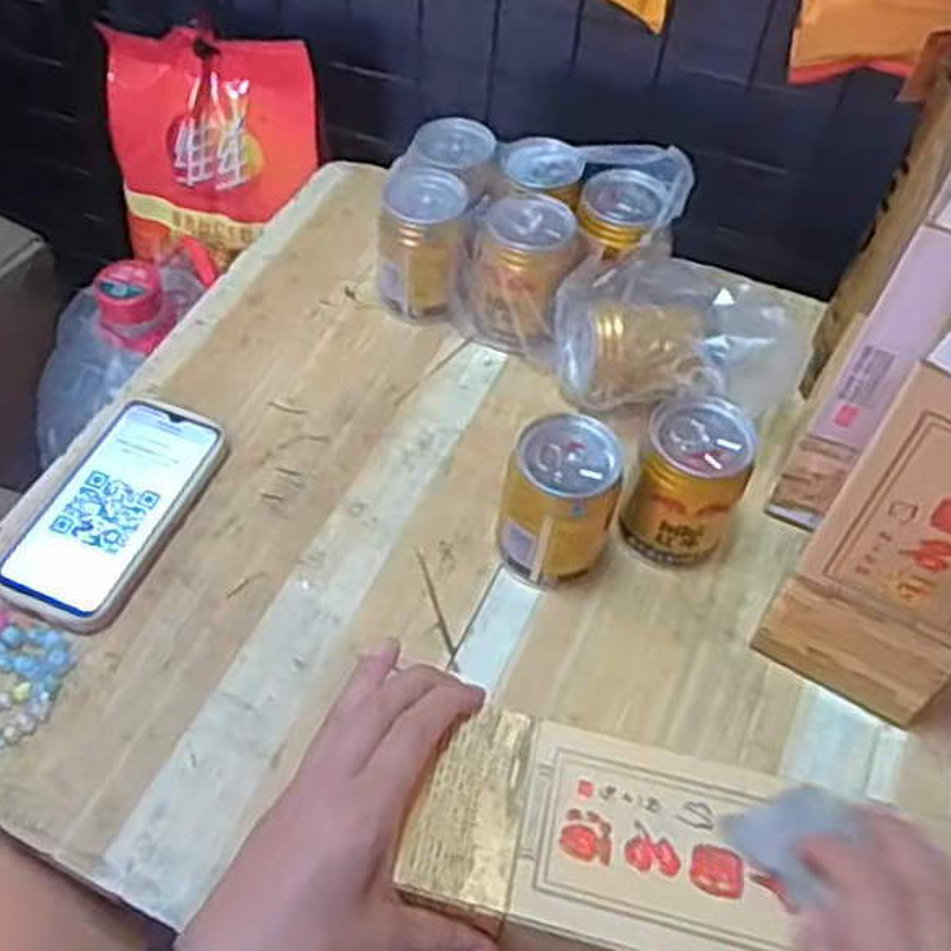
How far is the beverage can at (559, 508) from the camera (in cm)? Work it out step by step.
Opposite edges: (559, 412), (559, 582)
Physical size ≈ 9.8 cm
Size in the image = 582 - 412 = 170 px
Focal length ≈ 1030 px
Depth = focal length × physical size / size in the image = 1030 × 9.8 / 170 = 59.4 cm
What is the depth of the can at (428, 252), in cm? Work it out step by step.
Opposite edges: (429, 166), (410, 320)
Physical size ≈ 11.2 cm
Size in the image = √((429 - 410)² + (320 - 166)²) = 155 px
Depth = focal length × physical size / size in the image = 1030 × 11.2 / 155 = 74.4 cm
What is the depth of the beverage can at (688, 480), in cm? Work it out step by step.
Opposite edges: (721, 398), (657, 563)
Physical size ≈ 10.4 cm
Size in the image = √((721 - 657)² + (563 - 398)²) = 177 px
Depth = focal length × physical size / size in the image = 1030 × 10.4 / 177 = 60.5 cm
